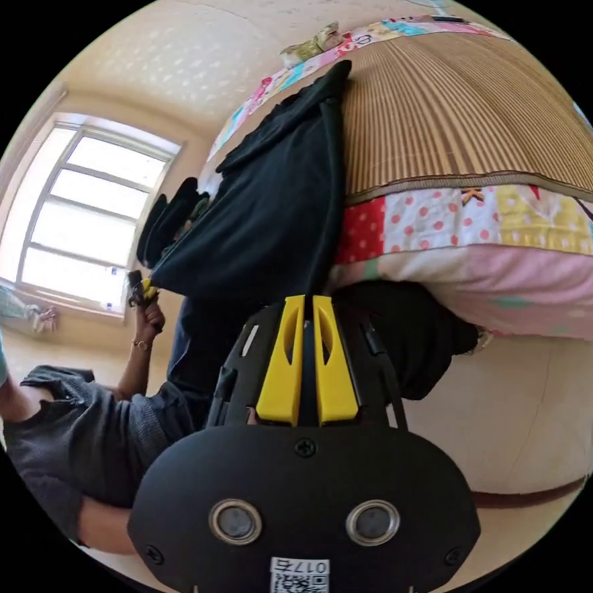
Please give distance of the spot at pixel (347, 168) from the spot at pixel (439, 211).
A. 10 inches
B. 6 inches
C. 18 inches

B

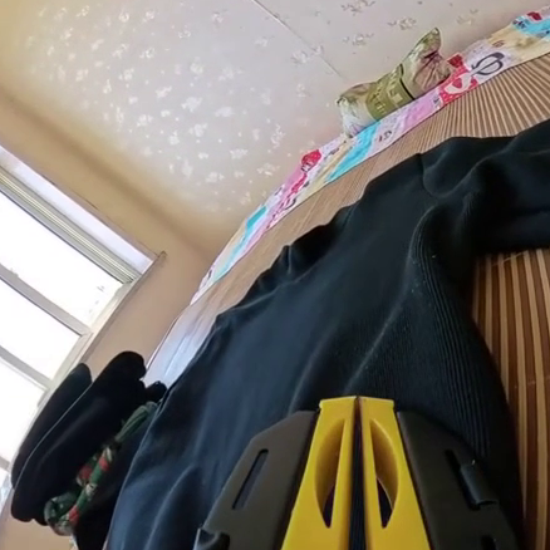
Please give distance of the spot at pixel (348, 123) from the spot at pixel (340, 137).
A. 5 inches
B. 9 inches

B

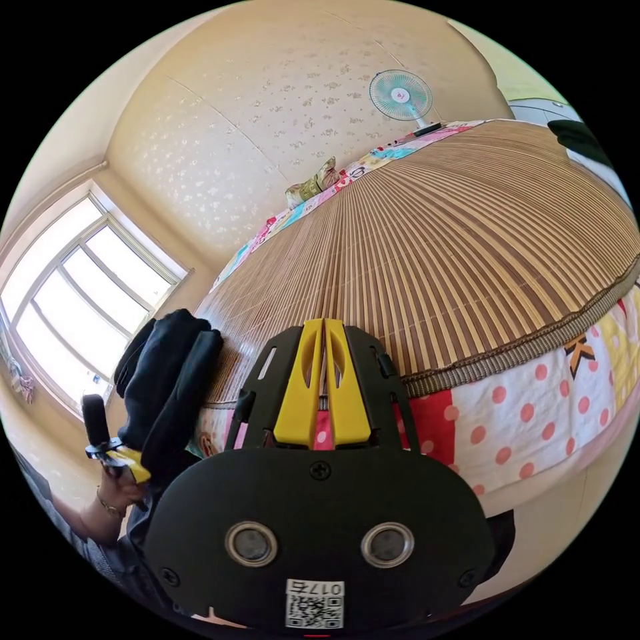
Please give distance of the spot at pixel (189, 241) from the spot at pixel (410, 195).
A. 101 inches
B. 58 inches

A

